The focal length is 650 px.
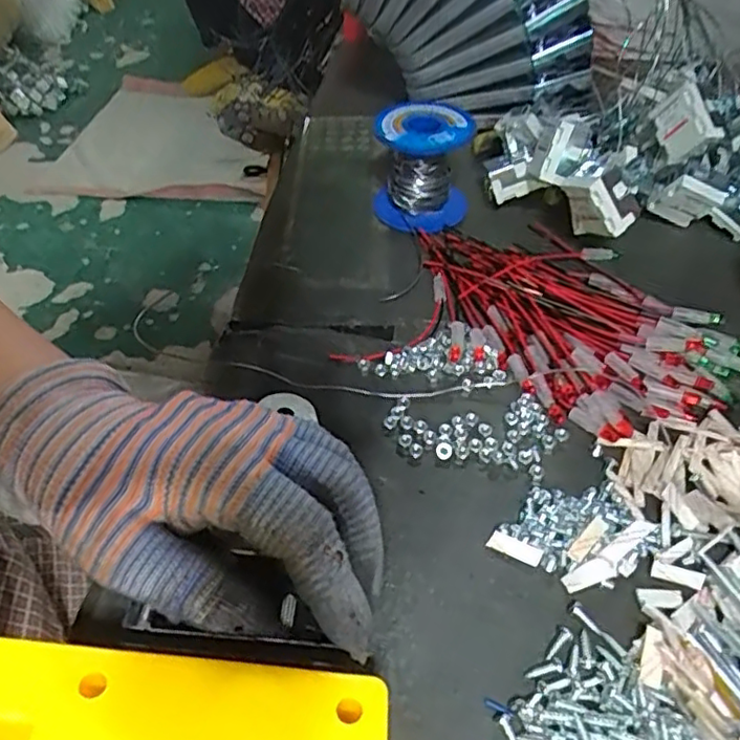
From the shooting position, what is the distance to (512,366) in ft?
1.117

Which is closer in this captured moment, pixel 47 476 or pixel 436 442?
pixel 47 476

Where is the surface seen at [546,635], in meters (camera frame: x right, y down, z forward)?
(0.068, 0.102, 0.250)

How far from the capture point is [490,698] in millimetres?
234

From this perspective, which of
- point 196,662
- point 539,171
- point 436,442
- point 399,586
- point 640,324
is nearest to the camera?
point 196,662

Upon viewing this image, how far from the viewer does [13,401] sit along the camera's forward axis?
0.744ft

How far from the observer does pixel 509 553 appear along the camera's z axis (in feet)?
0.893

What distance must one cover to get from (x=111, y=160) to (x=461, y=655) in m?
1.997

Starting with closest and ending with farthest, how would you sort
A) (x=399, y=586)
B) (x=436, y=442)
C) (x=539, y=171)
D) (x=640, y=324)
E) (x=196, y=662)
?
(x=196, y=662) → (x=399, y=586) → (x=436, y=442) → (x=640, y=324) → (x=539, y=171)

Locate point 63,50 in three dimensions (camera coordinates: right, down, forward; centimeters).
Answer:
(-107.7, -112.1, 228.2)

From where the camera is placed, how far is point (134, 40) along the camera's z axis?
7.999ft

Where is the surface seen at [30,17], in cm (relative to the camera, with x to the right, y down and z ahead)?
(-118.1, -122.9, 226.4)

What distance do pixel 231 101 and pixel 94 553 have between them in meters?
1.079

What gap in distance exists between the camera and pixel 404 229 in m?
0.434

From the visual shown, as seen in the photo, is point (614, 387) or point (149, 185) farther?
point (149, 185)

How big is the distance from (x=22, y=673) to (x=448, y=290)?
0.280 meters

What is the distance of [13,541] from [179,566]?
9.03 inches

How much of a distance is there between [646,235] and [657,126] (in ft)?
0.236

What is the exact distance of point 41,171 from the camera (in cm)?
186.5

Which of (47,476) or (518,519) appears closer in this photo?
(47,476)

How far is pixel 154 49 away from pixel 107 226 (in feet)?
3.492

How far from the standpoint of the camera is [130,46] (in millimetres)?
2437

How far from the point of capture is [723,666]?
23.1 centimetres
